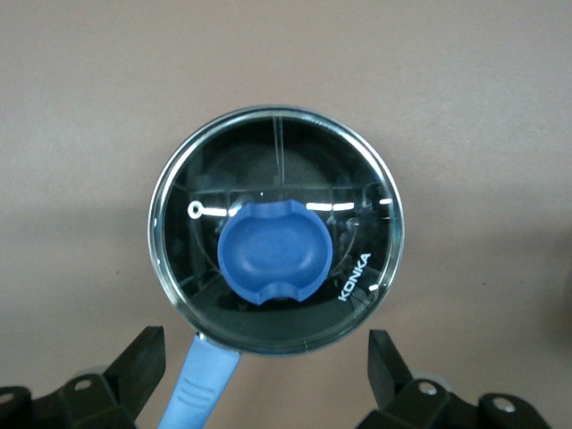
Across and up/down, how far is the knob at (x=275, y=254) from where the TCP is pointing? Answer in a sentence.

The gripper is lined up with the knob at (x=275, y=254) once it moves 0.3 centimetres right and 4.0 centimetres up.

